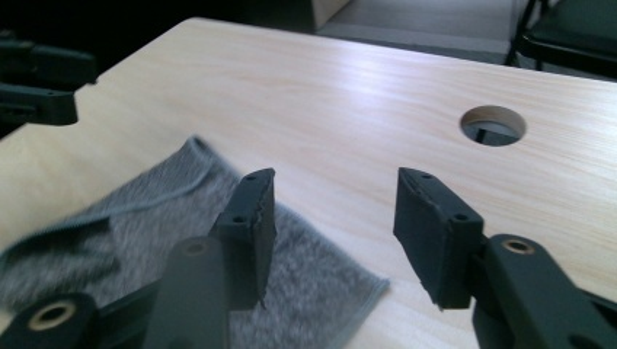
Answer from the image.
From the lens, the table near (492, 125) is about 26.5 centimeters away.
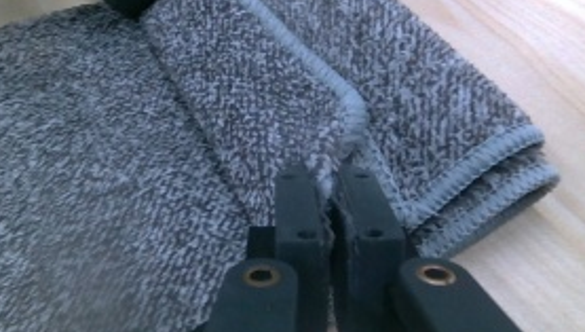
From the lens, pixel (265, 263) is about 7.1 centimeters away.
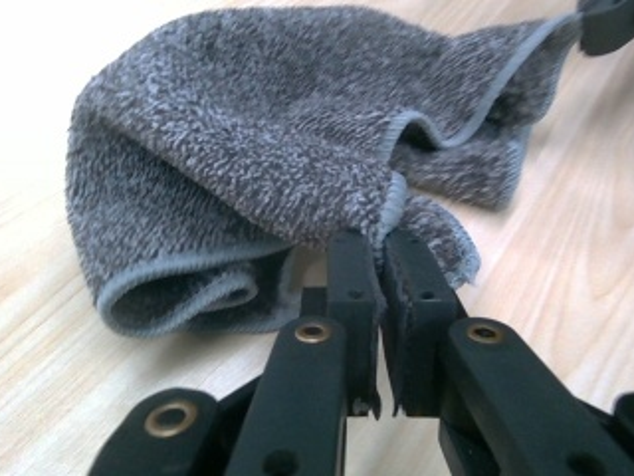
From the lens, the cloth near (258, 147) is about 11.7 centimeters away.
